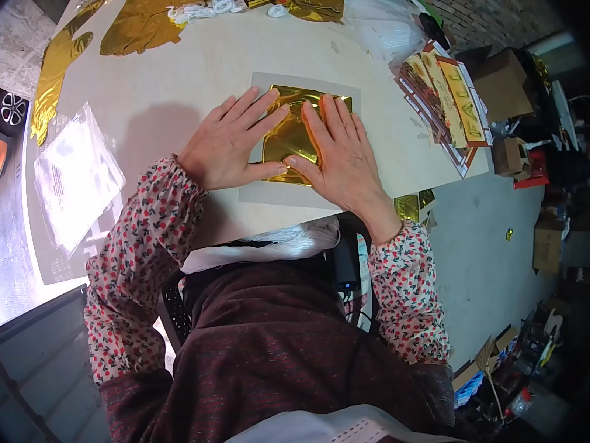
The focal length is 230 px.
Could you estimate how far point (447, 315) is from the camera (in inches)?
55.43

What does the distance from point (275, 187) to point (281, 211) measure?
0.106 ft

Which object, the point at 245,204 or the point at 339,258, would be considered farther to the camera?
the point at 339,258

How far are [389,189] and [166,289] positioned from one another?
19.11 inches

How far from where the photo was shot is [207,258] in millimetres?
466

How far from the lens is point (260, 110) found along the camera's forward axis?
0.27m

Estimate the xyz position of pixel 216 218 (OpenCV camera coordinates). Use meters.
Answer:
(-0.101, -0.003, 0.282)

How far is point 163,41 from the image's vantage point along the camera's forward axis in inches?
9.66

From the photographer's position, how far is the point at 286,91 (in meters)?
0.28

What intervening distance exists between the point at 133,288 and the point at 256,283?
247mm

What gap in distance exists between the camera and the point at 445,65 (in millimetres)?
295

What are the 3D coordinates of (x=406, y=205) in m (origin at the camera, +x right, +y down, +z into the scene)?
(0.461, -0.064, 0.849)

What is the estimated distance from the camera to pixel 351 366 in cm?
21.7

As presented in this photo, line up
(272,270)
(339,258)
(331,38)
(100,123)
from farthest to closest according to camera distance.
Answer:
(339,258) > (272,270) > (331,38) > (100,123)

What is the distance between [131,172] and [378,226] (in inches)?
13.70

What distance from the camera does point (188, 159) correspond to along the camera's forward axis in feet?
0.74

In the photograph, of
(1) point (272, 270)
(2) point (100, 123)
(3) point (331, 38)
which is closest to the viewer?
(2) point (100, 123)

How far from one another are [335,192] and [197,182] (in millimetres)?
163

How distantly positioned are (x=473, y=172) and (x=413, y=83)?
0.720 ft

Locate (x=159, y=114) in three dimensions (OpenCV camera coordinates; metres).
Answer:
(-0.194, -0.156, 0.259)

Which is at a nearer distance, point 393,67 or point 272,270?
point 393,67

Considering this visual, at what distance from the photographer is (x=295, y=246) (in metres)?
0.47

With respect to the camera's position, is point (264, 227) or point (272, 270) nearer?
point (264, 227)
